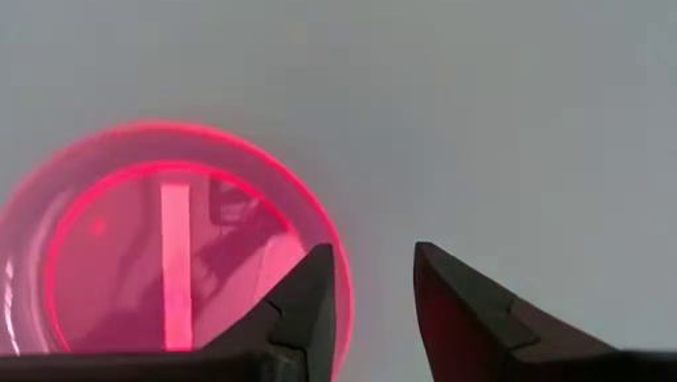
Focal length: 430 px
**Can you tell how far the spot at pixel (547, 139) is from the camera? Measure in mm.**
199

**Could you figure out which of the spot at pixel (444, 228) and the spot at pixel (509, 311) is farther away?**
spot at pixel (444, 228)

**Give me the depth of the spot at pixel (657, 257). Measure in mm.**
214

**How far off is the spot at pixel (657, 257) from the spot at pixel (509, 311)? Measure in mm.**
194

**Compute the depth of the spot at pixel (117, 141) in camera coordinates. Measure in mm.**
185

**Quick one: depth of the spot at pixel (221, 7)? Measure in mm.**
180

